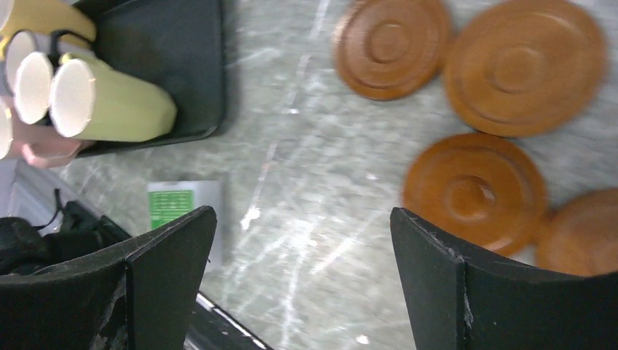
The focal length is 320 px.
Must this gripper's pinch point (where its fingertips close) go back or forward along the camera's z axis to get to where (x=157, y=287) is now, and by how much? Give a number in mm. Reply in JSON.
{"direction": "back", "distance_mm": 53}

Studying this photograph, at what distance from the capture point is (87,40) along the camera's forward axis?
0.485 meters

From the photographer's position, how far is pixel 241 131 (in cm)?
37.6

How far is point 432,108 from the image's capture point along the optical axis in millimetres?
283

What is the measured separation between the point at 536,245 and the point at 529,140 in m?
0.082

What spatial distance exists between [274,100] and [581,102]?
27.3 centimetres

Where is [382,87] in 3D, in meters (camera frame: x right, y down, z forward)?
(0.063, -0.080, 0.293)

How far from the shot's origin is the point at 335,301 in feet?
1.059

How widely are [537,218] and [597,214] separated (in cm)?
3.7

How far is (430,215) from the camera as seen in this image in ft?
0.904

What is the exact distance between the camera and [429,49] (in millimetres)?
275

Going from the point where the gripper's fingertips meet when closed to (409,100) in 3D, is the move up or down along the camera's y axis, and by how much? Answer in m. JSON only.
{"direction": "up", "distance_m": 0.086}

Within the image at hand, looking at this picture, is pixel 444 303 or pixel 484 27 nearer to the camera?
pixel 444 303

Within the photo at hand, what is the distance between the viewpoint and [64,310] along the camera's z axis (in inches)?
2.40

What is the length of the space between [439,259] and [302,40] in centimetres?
30.5

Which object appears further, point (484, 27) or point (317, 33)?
point (317, 33)

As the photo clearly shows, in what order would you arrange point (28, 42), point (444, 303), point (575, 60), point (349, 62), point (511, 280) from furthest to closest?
1. point (28, 42)
2. point (349, 62)
3. point (575, 60)
4. point (444, 303)
5. point (511, 280)

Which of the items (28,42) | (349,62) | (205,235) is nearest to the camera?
(205,235)

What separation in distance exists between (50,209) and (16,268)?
0.236 metres

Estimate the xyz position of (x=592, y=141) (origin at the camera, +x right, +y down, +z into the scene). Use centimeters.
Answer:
(20.8, -2.4, 23.4)

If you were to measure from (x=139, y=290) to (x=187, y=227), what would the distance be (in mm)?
34

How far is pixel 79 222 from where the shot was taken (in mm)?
503

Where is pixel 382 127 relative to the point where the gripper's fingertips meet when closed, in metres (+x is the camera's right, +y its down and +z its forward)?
(0.070, -0.062, 0.153)

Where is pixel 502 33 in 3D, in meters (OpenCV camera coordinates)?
(0.151, -0.112, 0.252)

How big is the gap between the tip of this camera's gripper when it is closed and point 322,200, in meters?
0.181

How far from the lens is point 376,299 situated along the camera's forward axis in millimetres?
304

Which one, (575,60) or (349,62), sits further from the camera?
(349,62)
